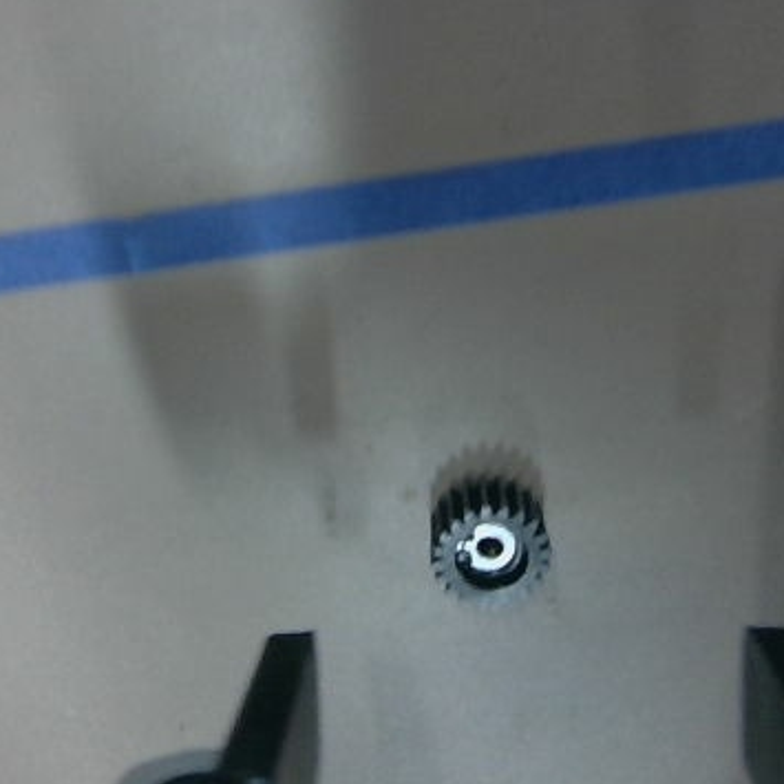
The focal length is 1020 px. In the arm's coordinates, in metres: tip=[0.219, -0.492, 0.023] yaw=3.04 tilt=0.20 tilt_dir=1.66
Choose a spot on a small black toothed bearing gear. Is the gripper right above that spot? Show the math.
Small black toothed bearing gear: at (489, 517)
Where the gripper would land: (509, 575)
Offset right in the picture ≈ -0.003 m
Offset up in the picture ≈ 0.013 m
Picture right, in the arm's axes = (cos(yaw), sin(yaw)) = (cos(3.04), sin(3.04)) = (-0.995, 0.101)
Picture up, in the arm's axes = (-sin(yaw), cos(yaw)) = (-0.101, -0.995)
Move = offset right × picture right + offset up × picture up = -0.003 × (-0.995, 0.101) + 0.013 × (-0.101, -0.995) = (0.002, -0.013) m
Target = tip + move = (0.219, -0.492) + (0.002, -0.013) = (0.221, -0.505) m
Length of the move = √(0.002² + (-0.013)²) = 0.013 m
Lined up (within 0.02 m)? 0.013 < 0.02, so yes
